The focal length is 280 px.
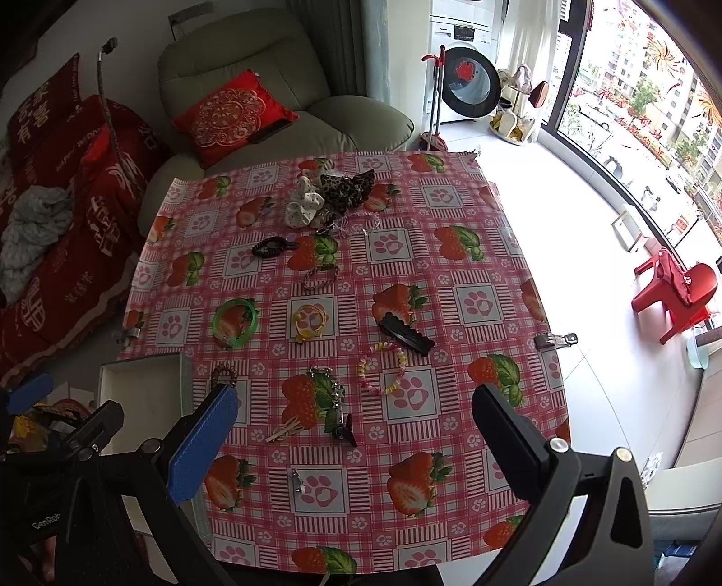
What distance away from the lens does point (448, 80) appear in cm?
119.4

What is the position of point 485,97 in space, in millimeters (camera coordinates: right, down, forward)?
(805, -1285, 1190)

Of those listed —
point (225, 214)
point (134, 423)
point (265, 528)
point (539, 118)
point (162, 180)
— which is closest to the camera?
point (265, 528)

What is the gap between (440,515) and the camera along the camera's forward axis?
26.7cm

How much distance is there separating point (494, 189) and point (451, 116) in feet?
5.60

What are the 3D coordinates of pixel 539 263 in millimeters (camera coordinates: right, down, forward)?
(909, -216, 1128)

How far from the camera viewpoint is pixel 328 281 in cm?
42.1

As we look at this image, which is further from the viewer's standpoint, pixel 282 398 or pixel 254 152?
pixel 254 152

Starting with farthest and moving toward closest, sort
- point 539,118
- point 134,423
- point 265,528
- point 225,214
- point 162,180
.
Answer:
point 539,118 → point 162,180 → point 225,214 → point 134,423 → point 265,528

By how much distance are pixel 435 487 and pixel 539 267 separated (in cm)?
122.5

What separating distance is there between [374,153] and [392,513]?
69.6cm

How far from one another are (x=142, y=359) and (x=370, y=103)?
1042 millimetres

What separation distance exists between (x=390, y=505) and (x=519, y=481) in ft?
0.94

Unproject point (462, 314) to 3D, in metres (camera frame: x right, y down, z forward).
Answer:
(0.162, 0.011, 0.392)

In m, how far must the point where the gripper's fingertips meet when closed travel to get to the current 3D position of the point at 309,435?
0.24

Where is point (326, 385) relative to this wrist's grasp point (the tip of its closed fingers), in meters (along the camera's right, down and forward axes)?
(-0.038, 0.067, 0.229)

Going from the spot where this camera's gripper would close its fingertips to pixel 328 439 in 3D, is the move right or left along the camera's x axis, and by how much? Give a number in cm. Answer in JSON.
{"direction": "left", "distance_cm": 3.3}

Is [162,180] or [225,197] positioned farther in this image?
[162,180]

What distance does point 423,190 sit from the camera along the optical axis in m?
0.52

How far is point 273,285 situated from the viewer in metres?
0.43

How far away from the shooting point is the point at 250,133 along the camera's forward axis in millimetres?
837

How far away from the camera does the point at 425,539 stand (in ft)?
0.83

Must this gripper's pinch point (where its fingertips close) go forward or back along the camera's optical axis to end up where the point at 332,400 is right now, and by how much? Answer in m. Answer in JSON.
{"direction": "forward", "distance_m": 0.219}

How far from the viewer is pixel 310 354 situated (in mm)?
379

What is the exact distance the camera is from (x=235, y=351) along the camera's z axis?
385 mm

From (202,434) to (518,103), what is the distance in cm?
241.9

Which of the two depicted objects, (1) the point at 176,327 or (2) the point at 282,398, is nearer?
(2) the point at 282,398
